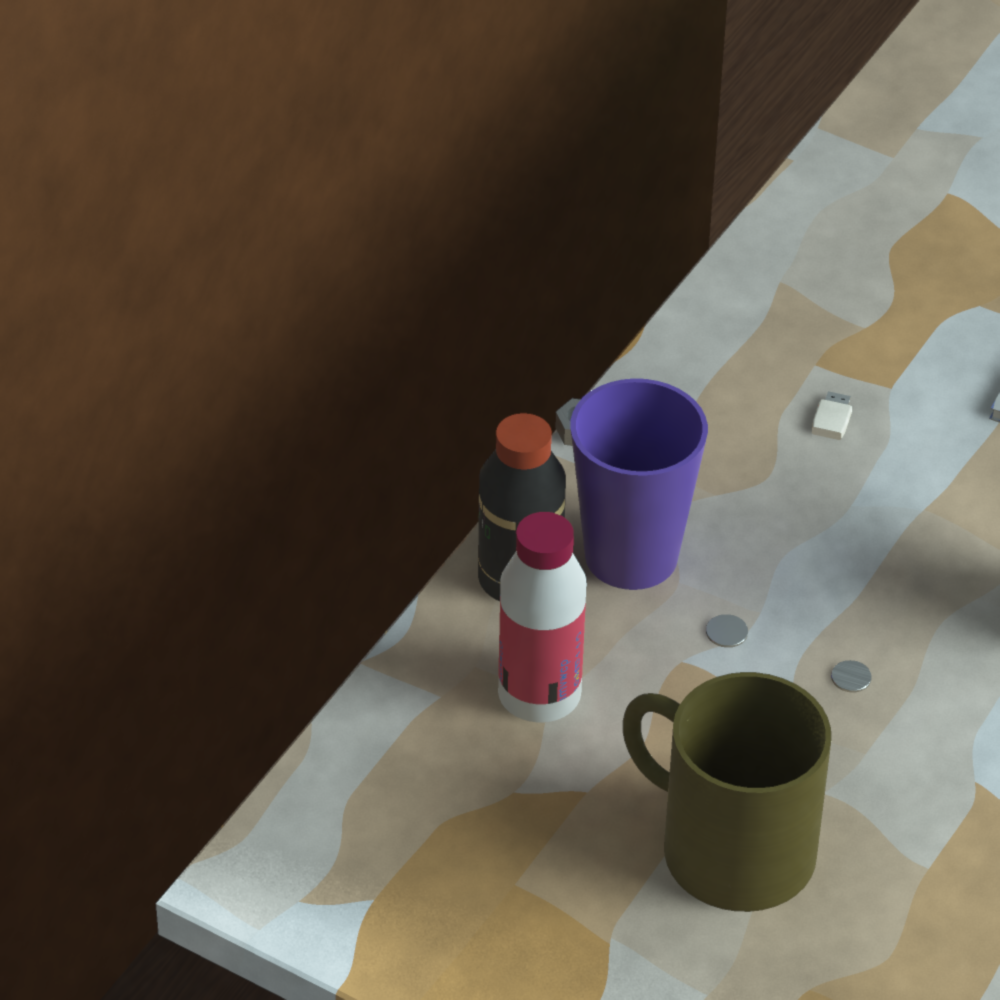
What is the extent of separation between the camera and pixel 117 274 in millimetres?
2258

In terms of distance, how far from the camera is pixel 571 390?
9.953 ft

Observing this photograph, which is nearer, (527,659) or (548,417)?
(527,659)

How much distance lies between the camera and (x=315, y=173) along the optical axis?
244.8 cm

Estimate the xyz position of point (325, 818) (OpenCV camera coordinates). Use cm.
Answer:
(-9.3, 16.9, 195.0)

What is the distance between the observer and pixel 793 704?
1.90 m

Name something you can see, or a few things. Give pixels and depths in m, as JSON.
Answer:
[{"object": "plug", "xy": [832, 416], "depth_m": 2.158}, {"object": "cup", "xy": [636, 477], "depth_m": 1.988}]

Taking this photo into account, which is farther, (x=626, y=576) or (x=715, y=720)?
(x=626, y=576)

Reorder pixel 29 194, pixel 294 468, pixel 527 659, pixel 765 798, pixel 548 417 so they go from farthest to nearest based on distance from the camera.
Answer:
pixel 548 417
pixel 294 468
pixel 29 194
pixel 527 659
pixel 765 798

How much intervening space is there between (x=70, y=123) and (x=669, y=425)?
15.62 inches

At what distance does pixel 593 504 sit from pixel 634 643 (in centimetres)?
8.3

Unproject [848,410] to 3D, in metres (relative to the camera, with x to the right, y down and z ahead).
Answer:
(0.205, -0.053, 2.161)

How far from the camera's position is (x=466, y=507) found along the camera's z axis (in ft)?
9.61

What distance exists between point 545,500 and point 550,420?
39.99 inches

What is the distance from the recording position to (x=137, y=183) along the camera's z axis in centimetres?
223.5

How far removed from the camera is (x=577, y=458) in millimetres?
2011

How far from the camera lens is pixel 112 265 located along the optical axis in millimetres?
2247

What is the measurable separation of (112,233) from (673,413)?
399 mm
